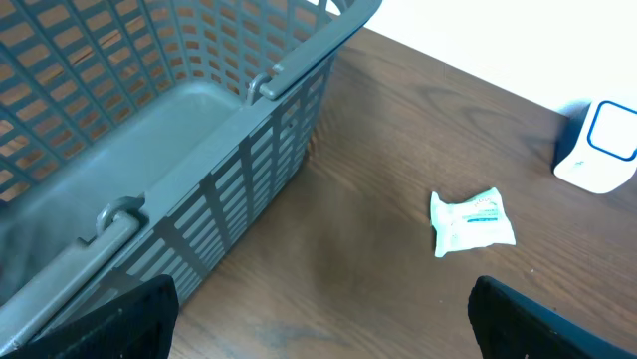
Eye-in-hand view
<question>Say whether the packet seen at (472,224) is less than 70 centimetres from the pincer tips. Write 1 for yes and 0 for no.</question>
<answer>1</answer>
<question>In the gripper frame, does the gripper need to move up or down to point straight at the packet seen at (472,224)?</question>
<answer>down</answer>
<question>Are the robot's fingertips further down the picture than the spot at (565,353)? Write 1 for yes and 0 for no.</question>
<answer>0</answer>
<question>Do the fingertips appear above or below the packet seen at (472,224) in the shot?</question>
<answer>below</answer>
